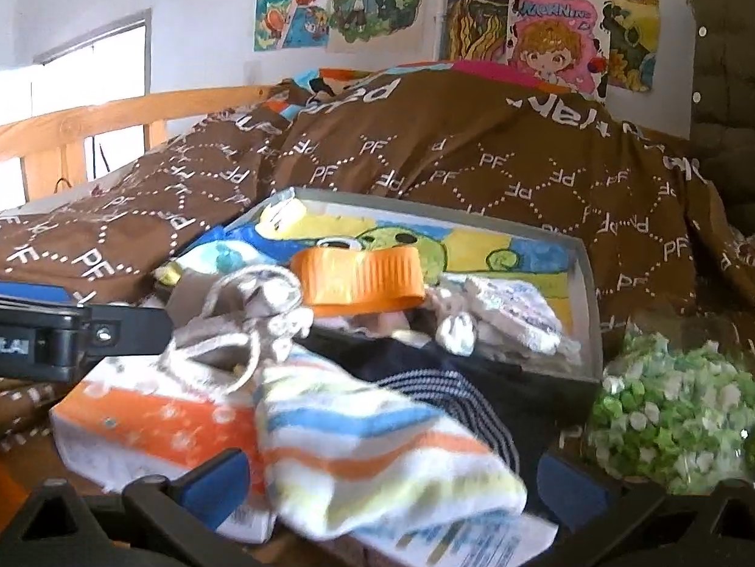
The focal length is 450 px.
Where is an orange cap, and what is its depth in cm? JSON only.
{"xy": [357, 278], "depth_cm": 32.7}
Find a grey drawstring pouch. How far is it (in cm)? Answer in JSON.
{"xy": [242, 316], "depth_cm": 24.4}
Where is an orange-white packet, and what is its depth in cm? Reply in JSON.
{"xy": [145, 420], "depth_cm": 20.3}
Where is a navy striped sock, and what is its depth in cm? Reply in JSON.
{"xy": [449, 389], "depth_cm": 27.8}
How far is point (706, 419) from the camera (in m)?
0.207
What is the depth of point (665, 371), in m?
0.247
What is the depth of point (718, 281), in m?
0.408
